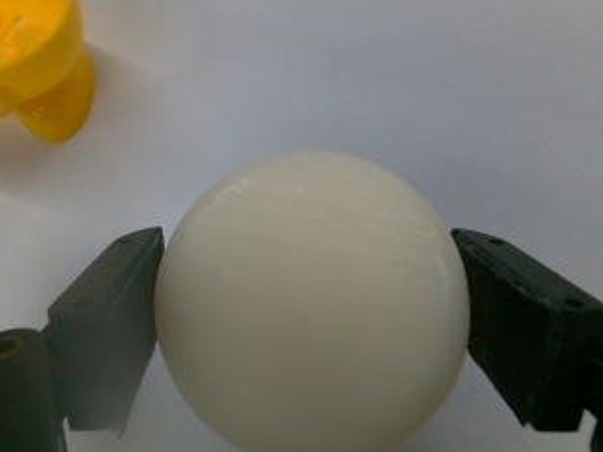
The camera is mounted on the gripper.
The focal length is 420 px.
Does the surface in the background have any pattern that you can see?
No, it looks plain.

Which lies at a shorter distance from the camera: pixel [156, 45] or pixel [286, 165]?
Pixel [286, 165].

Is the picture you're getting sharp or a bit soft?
A bit soft and grainy.

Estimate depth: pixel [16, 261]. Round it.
Roughly 6 inches.

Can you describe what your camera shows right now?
A round, off-white object sits between my two dark gripper fingers, above a plain pale surface. Part of a shiny yellow object shows in the top left corner.

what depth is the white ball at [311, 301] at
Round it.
Roughly 3 inches.

